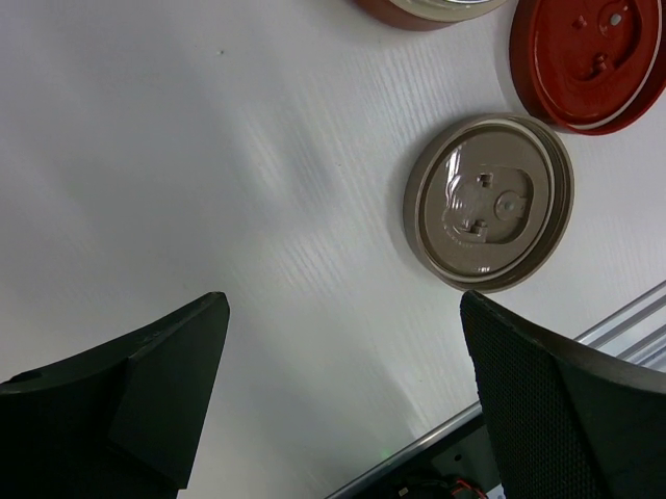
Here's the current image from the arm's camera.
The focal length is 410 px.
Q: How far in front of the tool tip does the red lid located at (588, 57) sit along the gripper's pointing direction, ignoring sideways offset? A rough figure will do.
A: 0.18 m
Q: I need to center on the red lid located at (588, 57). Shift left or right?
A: right
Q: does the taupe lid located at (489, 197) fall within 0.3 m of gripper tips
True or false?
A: true
